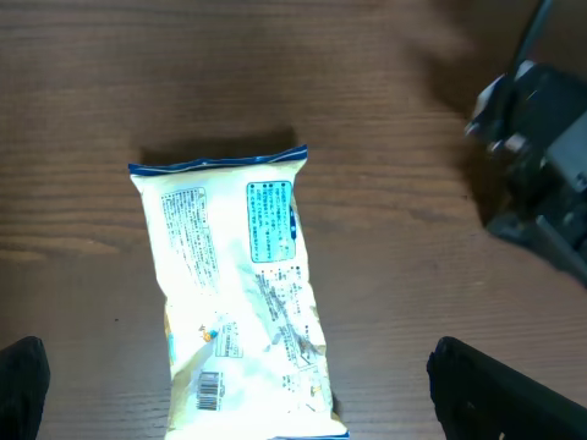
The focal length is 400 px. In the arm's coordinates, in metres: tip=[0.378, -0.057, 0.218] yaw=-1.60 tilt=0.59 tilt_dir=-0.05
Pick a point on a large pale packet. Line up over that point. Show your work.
Large pale packet: pixel (228, 246)
Going straight down, the gripper lands at: (229, 304)
Gap right in the image ≈ -0.001 m
Gap up in the image ≈ 0.041 m
Image right, in the arm's axes = (cos(yaw), sin(yaw)) = (cos(-1.60), sin(-1.60)) = (-0.029, -1.000)
Image up, in the arm's axes = (-sin(yaw), cos(yaw)) = (1.000, -0.029)
Move = gap right × image right + gap up × image up = -0.001 × (-0.029, -1.000) + 0.041 × (1.000, -0.029) = (0.041, 0.000) m
New position = tip + move = (0.378, -0.057) + (0.041, 0.000) = (0.419, -0.057) m
Distance to move = √(0.041² + 0.000²) = 0.041 m
Lined up before the move (within 0.02 m)? 0.041 ≥ 0.02, so no
